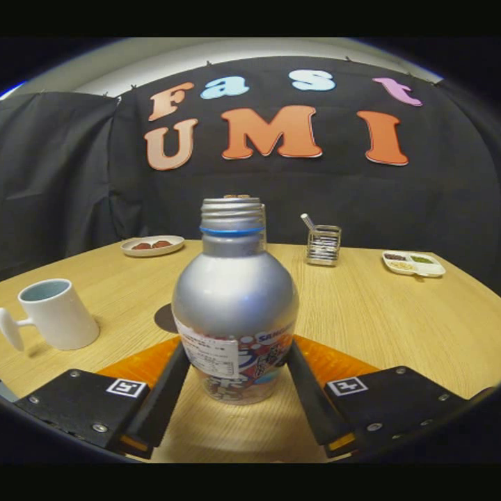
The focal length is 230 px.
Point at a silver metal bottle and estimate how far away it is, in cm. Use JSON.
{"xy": [236, 299], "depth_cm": 9.4}
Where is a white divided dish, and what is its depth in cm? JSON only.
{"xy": [413, 264], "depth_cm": 44.1}
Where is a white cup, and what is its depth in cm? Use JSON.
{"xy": [57, 312], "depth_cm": 18.9}
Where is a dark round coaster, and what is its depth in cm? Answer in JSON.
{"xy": [163, 319], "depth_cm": 30.1}
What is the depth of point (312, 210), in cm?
77.2
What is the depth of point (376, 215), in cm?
68.7
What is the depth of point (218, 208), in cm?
9.4
